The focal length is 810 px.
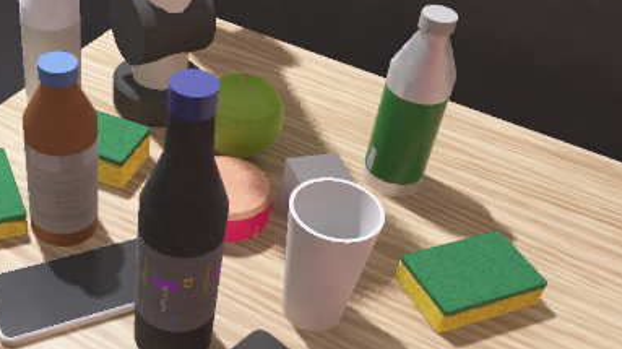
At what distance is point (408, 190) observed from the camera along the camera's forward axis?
0.79 metres

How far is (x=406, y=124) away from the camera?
0.73 metres

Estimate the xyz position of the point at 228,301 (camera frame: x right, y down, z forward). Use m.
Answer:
(-0.067, 0.103, 0.648)

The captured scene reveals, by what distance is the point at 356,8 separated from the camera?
1.06 meters

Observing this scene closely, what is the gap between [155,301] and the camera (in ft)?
1.80

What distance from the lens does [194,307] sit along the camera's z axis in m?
0.55

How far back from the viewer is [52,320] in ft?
1.94

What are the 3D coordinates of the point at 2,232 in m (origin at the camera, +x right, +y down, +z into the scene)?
(-0.259, 0.049, 0.649)

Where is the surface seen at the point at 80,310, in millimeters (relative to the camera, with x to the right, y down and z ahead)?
(-177, 105, 602)

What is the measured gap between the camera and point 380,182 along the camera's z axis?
2.562 feet

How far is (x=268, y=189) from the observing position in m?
0.71

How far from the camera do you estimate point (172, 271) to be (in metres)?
0.53
